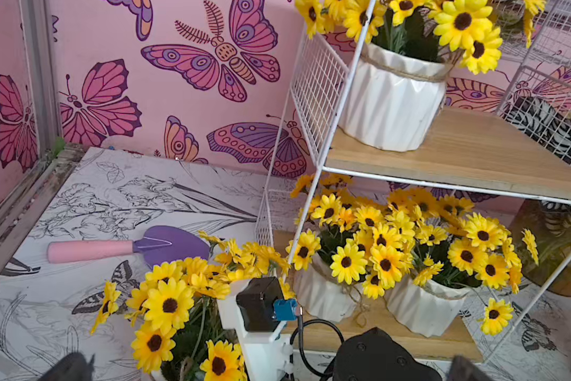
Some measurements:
the purple trowel depth along approach from the fingertips ... 33.4 cm
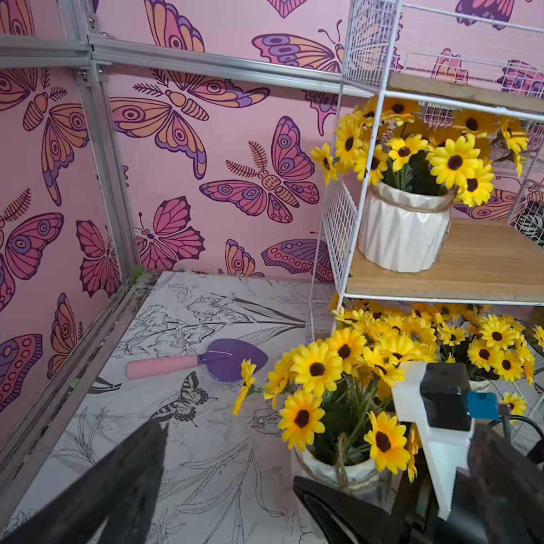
the sunflower pot at column 405, row 221 depth along approach from the fingertips ... 22.2 cm
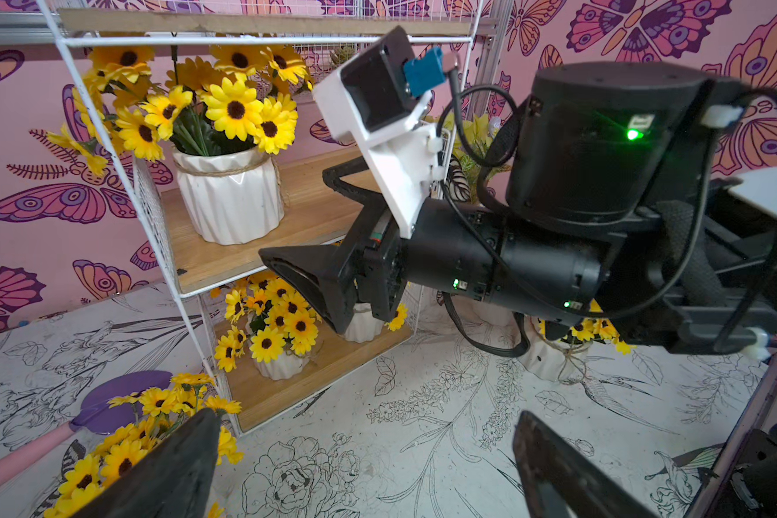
the sunflower pot at column 229, row 185 depth along approach from the fingertips ... 18.9 cm
